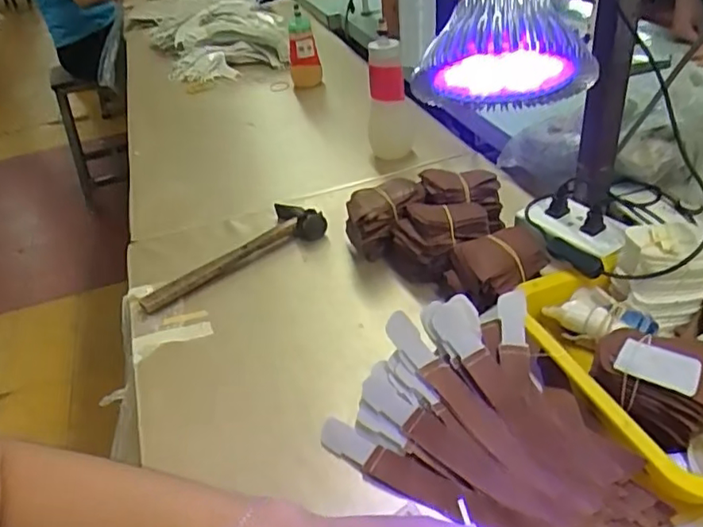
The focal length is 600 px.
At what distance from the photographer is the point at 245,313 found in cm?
66.4

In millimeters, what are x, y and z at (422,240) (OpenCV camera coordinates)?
(76, -25, 645)

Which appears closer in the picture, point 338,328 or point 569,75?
point 569,75

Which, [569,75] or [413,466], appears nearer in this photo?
[569,75]

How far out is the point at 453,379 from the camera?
0.501m

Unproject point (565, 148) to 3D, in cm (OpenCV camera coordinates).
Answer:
(26.2, -14.1, 73.8)

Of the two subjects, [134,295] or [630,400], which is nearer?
[630,400]

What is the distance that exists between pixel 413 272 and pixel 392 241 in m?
0.043

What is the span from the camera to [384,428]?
49.1cm

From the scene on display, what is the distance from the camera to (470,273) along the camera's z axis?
0.595 meters

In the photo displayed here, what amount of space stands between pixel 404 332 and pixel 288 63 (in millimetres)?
938

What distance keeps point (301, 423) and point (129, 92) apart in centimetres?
144.0

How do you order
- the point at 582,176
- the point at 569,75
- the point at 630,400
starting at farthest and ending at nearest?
1. the point at 582,176
2. the point at 630,400
3. the point at 569,75

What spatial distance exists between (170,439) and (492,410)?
0.290 m

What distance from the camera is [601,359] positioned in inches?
18.65

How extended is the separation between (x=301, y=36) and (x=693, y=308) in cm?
86.8

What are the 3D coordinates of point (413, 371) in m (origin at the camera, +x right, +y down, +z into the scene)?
(0.053, 0.092, 0.512)

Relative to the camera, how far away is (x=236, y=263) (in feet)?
2.410

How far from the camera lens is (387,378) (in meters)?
0.521

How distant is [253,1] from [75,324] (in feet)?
3.494

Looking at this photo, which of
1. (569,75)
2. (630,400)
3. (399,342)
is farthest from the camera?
(399,342)

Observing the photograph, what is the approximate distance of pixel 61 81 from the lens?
2.126 m

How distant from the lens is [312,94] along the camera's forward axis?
1.174m
